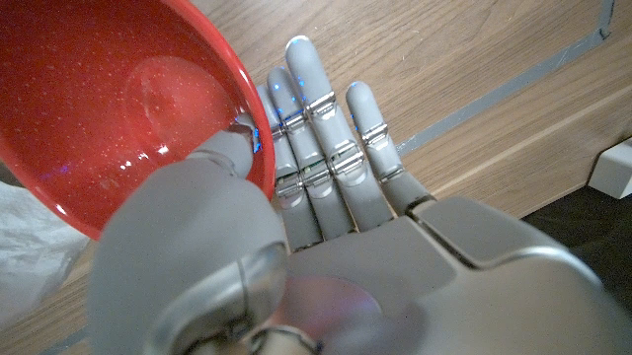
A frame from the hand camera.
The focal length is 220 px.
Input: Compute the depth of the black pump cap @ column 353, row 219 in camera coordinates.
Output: I don't see a black pump cap.
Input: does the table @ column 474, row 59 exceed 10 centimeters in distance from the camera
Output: yes
